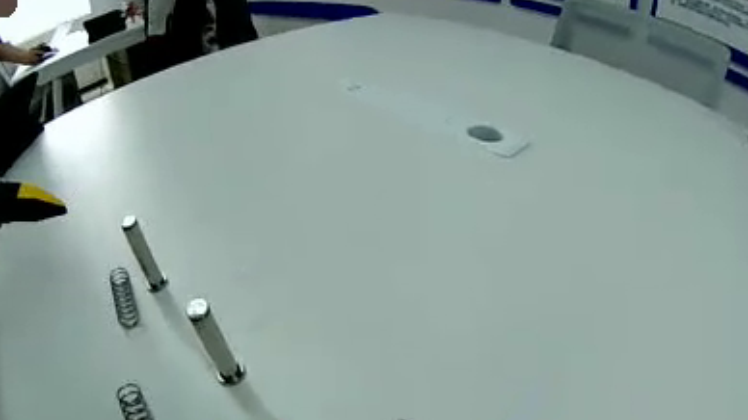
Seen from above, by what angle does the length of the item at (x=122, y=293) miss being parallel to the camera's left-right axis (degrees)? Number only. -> 56
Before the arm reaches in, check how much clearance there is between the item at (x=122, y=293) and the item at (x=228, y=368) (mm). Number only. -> 82
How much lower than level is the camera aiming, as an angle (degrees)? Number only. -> 36
